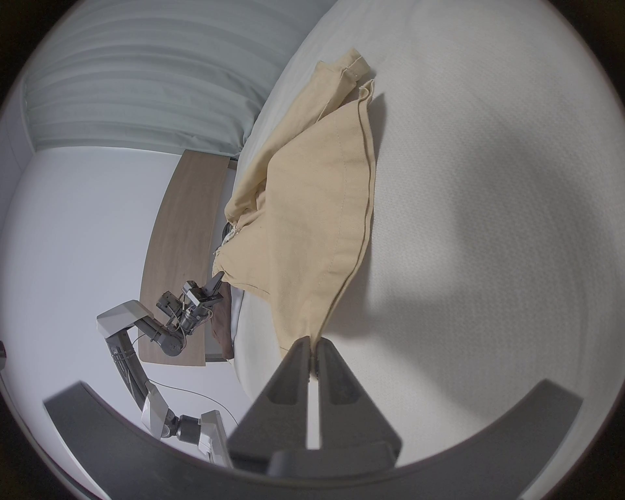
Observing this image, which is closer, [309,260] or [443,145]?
[443,145]

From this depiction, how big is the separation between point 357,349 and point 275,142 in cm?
22.3

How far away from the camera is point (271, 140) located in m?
0.179

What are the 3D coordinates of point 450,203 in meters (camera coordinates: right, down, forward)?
(0.070, -0.024, 0.069)

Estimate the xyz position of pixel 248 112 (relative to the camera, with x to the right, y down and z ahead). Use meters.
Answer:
(-0.426, -0.927, 0.897)

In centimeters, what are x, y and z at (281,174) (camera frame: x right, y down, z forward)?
(-2.9, -7.4, 15.5)

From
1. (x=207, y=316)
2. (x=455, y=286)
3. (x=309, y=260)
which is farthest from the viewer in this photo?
(x=207, y=316)

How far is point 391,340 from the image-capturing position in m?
0.087

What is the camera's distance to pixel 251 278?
0.279m

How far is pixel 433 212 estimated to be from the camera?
77mm

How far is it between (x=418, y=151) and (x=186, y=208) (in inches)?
49.72

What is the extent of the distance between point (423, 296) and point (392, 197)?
0.207 feet

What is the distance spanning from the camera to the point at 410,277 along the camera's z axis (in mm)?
85

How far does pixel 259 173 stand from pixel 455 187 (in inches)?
8.84

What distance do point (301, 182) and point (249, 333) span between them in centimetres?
34.3

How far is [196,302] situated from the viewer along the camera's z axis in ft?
1.104

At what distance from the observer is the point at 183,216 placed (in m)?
0.923

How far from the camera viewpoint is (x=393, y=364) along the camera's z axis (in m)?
0.082

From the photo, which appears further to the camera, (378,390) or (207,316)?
(207,316)

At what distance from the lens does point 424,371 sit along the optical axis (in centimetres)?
6.6

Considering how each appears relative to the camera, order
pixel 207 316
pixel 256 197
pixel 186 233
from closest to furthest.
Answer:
1. pixel 256 197
2. pixel 207 316
3. pixel 186 233

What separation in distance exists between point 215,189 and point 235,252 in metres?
1.055

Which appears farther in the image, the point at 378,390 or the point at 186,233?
the point at 186,233
